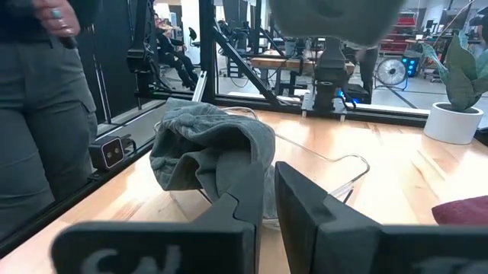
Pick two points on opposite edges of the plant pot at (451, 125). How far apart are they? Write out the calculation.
Physical size ~ 8.0 cm
Edge pixels: (448, 142), (456, 111)
Size in the image = sqrt((456 - 448)**2 + (142 - 111)**2) = 32 px
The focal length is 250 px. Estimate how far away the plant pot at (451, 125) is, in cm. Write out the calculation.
Distance from the camera = focal length * physical size / size in the image = 250 * 8.0 / 32 = 62.5 cm
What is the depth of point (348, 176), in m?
0.460
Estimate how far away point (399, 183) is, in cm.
44.6
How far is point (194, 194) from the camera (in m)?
0.378
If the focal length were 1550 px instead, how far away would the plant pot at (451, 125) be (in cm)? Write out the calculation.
Distance from the camera = focal length * physical size / size in the image = 1550 * 8.0 / 32 = 387.5 cm
